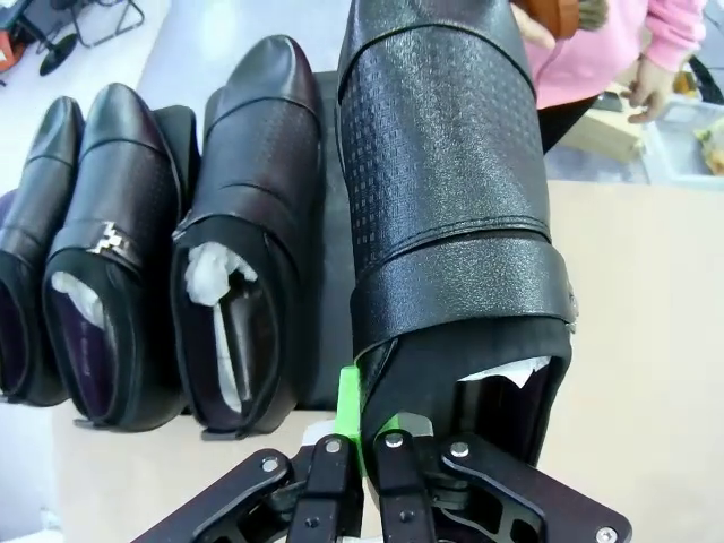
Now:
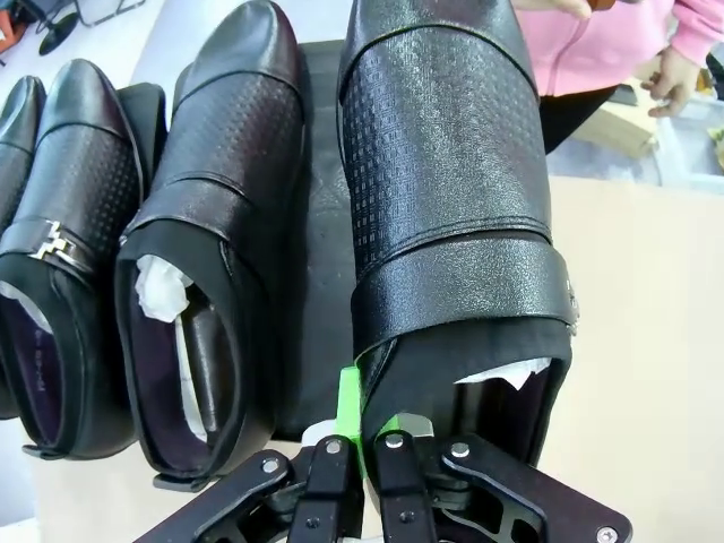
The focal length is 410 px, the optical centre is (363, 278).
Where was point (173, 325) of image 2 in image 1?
[212, 310]
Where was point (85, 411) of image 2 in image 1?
[134, 385]
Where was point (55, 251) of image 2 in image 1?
[111, 247]
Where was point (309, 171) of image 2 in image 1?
[324, 180]
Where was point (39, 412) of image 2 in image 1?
[85, 392]
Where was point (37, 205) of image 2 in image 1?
[89, 209]
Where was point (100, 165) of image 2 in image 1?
[144, 176]
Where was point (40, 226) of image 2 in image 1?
[93, 226]
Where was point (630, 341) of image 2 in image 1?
[609, 322]
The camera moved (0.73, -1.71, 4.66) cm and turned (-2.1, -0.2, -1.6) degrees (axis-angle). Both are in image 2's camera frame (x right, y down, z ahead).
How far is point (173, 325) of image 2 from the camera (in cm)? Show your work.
In image 1: (212, 310)
Lens distortion: too large to triangulate
Depth ≈ 20.0 cm
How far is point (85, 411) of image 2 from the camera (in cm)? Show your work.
In image 1: (134, 385)
Lens distortion: too large to triangulate
Depth ≈ 17.8 cm
